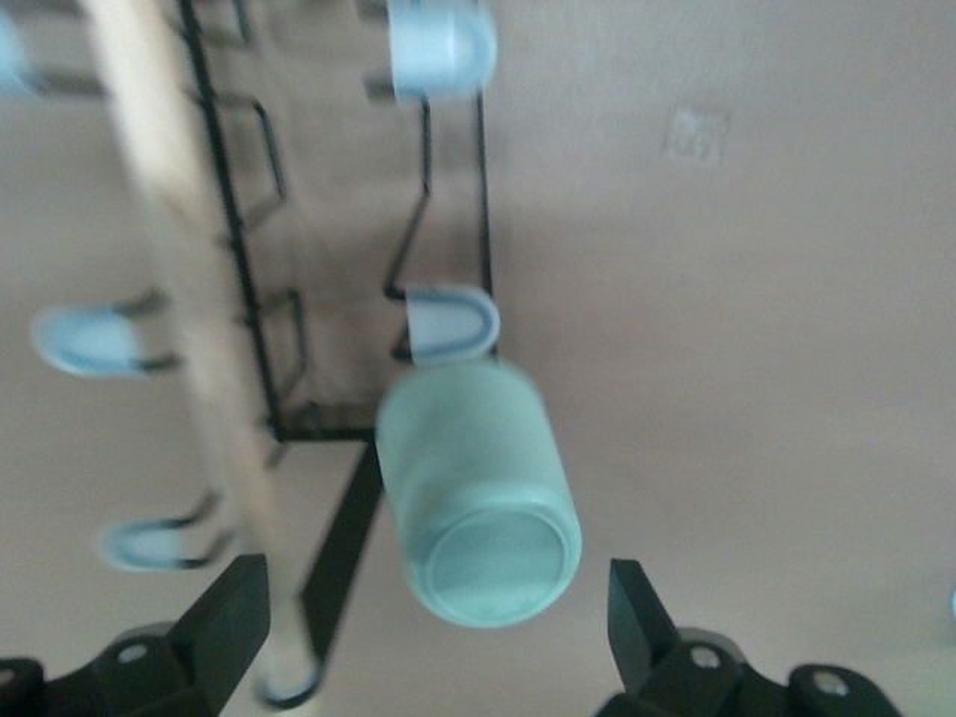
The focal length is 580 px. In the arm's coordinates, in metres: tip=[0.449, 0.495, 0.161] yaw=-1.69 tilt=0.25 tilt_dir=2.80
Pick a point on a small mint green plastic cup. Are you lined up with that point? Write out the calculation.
Small mint green plastic cup: pixel (472, 474)
Where the gripper would land: (449, 534)
Offset right in the image ≈ 0.007 m
Offset up in the image ≈ 0.015 m
Image right, in the arm's axes = (cos(yaw), sin(yaw)) = (cos(-1.69), sin(-1.69)) = (-0.119, -0.993)
Image up, in the arm's axes = (-sin(yaw), cos(yaw)) = (0.993, -0.119)
Move = offset right × image right + offset up × image up = 0.007 × (-0.119, -0.993) + 0.015 × (0.993, -0.119) = (0.014, -0.009) m
Target = tip + move = (0.449, 0.495) + (0.014, -0.009) = (0.463, 0.486) m
Distance to move = √(0.014² + (-0.009)²) = 0.017 m
Lined up (within 0.02 m)? 0.017 < 0.02, so yes
